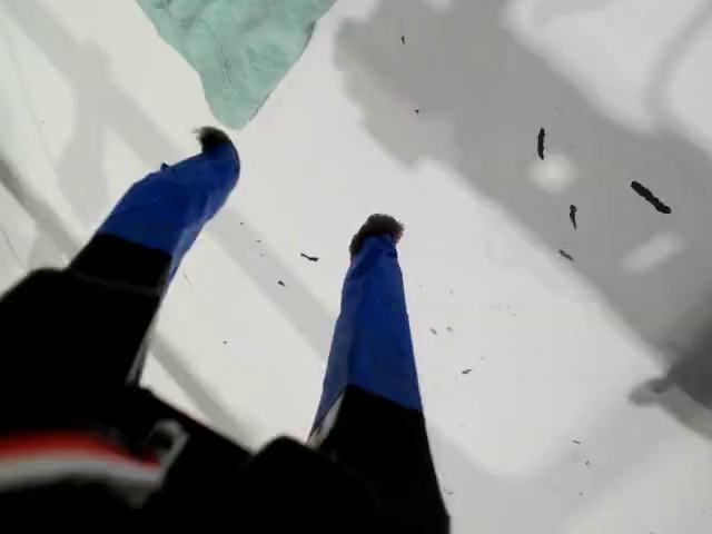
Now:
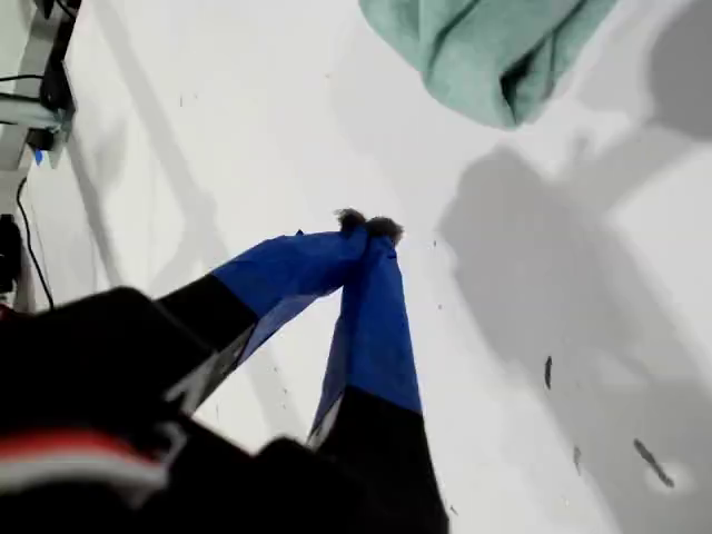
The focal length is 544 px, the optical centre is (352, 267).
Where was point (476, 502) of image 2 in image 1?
[478, 277]
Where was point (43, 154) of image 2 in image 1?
out of view
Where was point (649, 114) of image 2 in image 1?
out of view
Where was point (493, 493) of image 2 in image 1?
[494, 262]
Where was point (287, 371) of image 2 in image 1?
[236, 212]
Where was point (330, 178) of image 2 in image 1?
out of view
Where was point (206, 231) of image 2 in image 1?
[78, 79]
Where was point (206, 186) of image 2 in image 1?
[54, 19]
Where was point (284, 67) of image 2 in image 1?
out of view
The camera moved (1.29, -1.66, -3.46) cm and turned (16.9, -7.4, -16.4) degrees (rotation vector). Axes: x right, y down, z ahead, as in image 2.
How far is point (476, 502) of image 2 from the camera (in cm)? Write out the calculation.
Match in image 1: (478, 277)
Lens distortion: small
Without the rotation = (478, 277) rotated by (-16.9, 7.4, 16.4) degrees = (531, 496)
Disparity in x = 531 - 476 = 55 px
Pixels from centre = 531 - 352 = 179 px
Depth = (focal length * move right - pixels from centre * move ahead) / disparity = (544 * 1.29 - 179 * (-3.46)) / 55 = (701.76 - (-619.34)) / 55 = 1321.1 / 55 = 24.0 cm
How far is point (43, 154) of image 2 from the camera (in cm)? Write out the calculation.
Match in image 1: out of view, so can't triangulate
Estimated depth: about 56.8 cm
